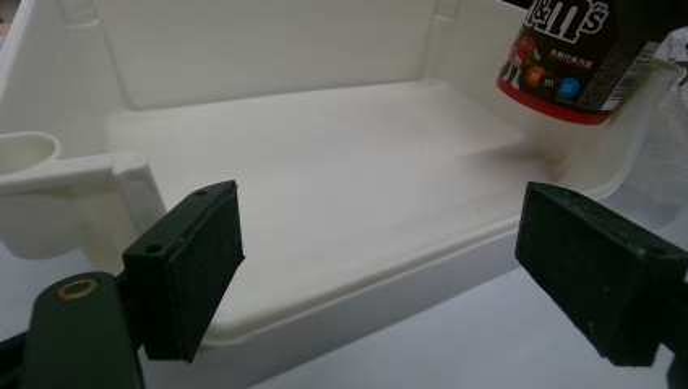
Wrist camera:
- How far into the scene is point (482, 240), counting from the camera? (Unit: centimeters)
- 15.0 cm
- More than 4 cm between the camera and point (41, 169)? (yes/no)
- Yes
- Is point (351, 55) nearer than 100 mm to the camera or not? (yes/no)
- No
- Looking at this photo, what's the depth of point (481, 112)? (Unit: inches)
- 11.5 in
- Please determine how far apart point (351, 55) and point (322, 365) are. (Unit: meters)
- 0.241 m
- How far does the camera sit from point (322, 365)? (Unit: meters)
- 0.132 m
